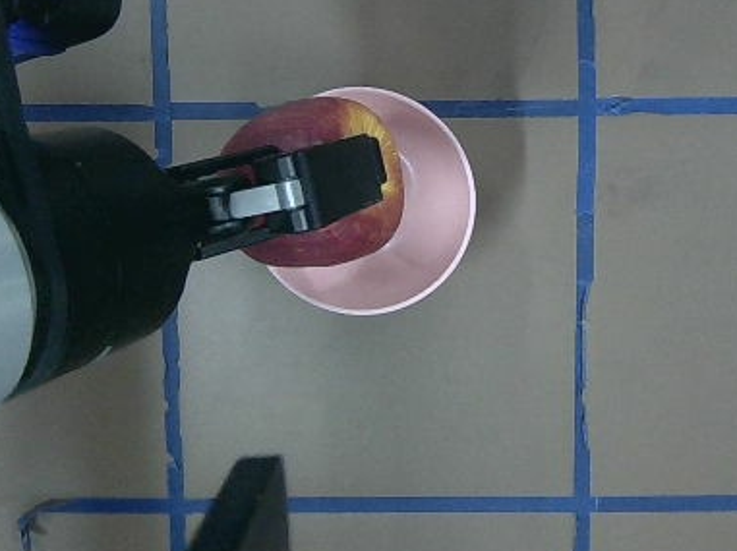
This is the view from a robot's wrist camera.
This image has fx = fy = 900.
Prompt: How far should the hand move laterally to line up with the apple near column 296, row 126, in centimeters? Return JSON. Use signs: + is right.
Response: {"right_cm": -9.5}

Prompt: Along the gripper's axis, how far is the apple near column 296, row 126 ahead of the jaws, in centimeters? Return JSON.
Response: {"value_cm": 22.6}

